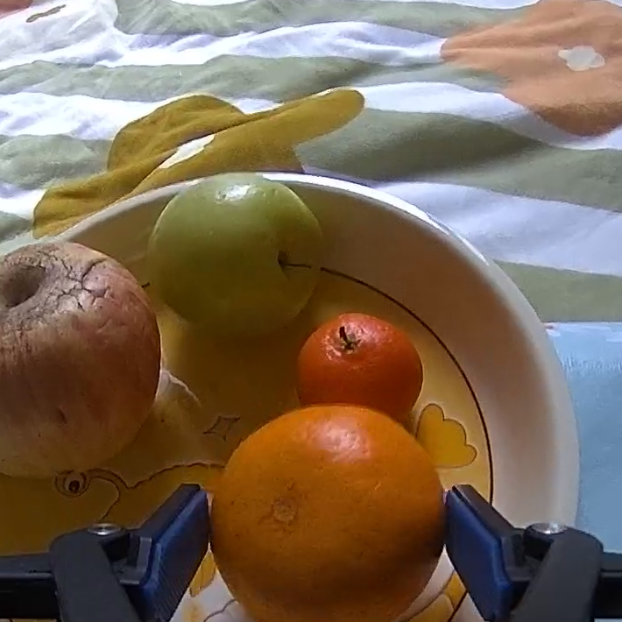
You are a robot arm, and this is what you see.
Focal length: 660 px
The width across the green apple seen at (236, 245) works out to 55 millimetres.
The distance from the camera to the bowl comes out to 189 millimetres.
